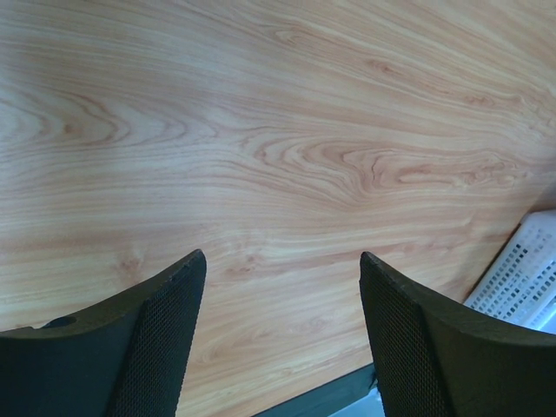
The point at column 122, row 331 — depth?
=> Roughly 7.0 cm.
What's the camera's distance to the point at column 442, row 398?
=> Roughly 6.9 cm.
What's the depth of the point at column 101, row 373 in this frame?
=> Roughly 6.3 cm.
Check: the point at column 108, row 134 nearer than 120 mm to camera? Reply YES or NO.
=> NO.
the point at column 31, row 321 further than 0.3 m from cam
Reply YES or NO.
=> NO.
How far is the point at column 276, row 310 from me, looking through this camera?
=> Roughly 33.7 cm.
